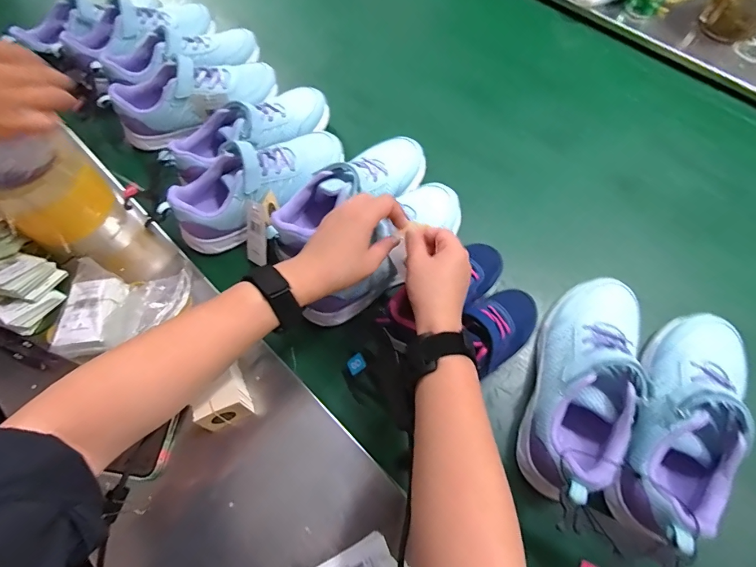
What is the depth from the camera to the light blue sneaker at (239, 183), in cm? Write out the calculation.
Opposite edges: (188, 245), (329, 132)
True size across the line of sight: about 23.6 cm
Apparent size = sqrt((329 - 188)^2 + (245 - 132)^2) = 181 px
Focal length: about 400 px
Distance from the camera = focal length * true size / apparent size = 400 * 23.6 / 181 = 52.2 cm
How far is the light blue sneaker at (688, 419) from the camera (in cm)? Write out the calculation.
Opposite edges: (718, 316), (659, 541)
True size across the line of sight: about 22.2 cm
Apparent size = sqrt((718 - 659)^2 + (541 - 316)^2) = 233 px
Distance from the camera = focal length * true size / apparent size = 400 * 22.2 / 233 = 38.1 cm
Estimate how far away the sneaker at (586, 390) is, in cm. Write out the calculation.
Opposite edges: (603, 277), (558, 500)
True size across the line of sight: about 23.6 cm
Apparent size = sqrt((603 - 558)^2 + (500 - 277)^2) = 227 px
Distance from the camera = focal length * true size / apparent size = 400 * 23.6 / 227 = 41.6 cm
